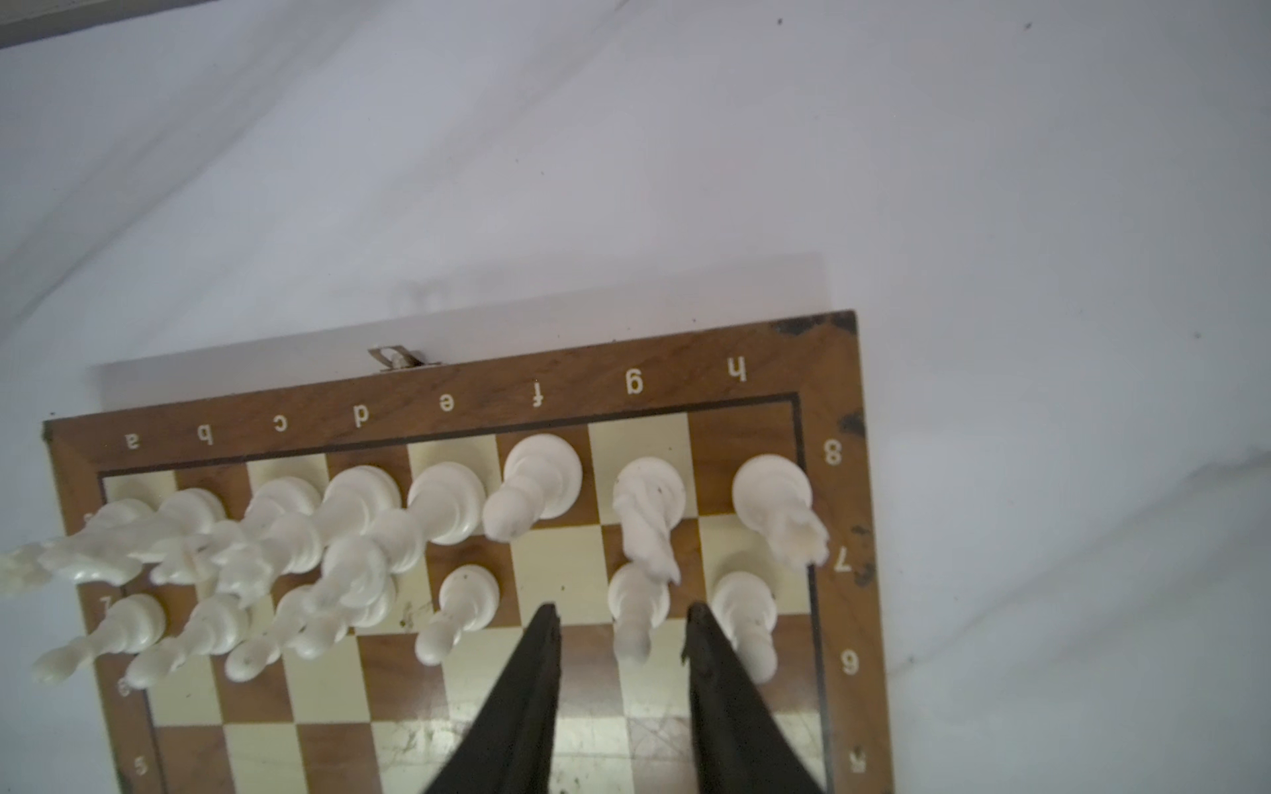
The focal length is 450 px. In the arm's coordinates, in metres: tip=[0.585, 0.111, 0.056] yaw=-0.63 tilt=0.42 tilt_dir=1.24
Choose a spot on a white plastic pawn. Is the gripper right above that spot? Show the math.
White plastic pawn: pixel (470, 588)
Spot straight below the gripper: (623, 581)
Error right in the image ≈ -0.040 m
Error up in the image ≈ -0.003 m
Image right, in the arm's axes = (cos(yaw), sin(yaw)) = (cos(-0.63), sin(-0.63)) = (0.808, -0.589)
Image up, in the arm's axes = (-sin(yaw), cos(yaw)) = (0.589, 0.808)
Move = error right × image right + error up × image up = -0.040 × (0.808, -0.589) + (-0.003) × (0.589, 0.808) = (-0.034, 0.021) m
Goal = tip + move = (0.585, 0.111) + (-0.034, 0.021) = (0.551, 0.132) m
Length of the move = √((-0.034)² + 0.021²) = 0.040 m
Lined up (within 0.02 m)? 0.040 ≥ 0.02, so no
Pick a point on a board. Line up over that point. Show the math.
Board: pixel (355, 720)
Spot straight below the gripper: (623, 581)
Error right in the image ≈ -0.081 m
Error up in the image ≈ -0.048 m
Image right, in the arm's axes = (cos(yaw), sin(yaw)) = (cos(-0.63), sin(-0.63)) = (0.808, -0.589)
Image up, in the arm's axes = (-sin(yaw), cos(yaw)) = (0.589, 0.808)
Move = error right × image right + error up × image up = -0.081 × (0.808, -0.589) + (-0.048) × (0.589, 0.808) = (-0.094, 0.009) m
Goal = tip + move = (0.585, 0.111) + (-0.094, 0.009) = (0.491, 0.120) m
Length of the move = √((-0.094)² + 0.009²) = 0.094 m
Lined up before moving (within 0.02 m)? 0.094 ≥ 0.02, so no
